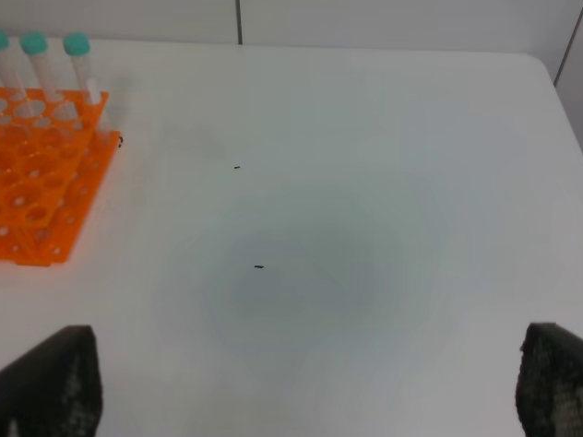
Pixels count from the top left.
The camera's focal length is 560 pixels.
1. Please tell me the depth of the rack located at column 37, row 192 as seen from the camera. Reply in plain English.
Close to 0.447 m.
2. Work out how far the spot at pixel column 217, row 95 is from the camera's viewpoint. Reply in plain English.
It's about 0.612 m away.
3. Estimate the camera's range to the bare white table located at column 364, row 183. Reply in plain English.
About 0.529 m.
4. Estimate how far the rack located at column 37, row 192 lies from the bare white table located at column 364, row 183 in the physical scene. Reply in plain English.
Estimated: 0.282 m.
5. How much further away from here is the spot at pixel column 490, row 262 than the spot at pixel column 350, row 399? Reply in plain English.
by 0.083 m
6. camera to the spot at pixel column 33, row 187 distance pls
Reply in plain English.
I'd estimate 0.446 m.
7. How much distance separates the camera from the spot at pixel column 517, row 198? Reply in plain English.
It's roughly 0.520 m from the lens.
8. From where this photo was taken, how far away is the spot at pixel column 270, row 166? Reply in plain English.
The camera is 0.541 m from the spot at pixel column 270, row 166.
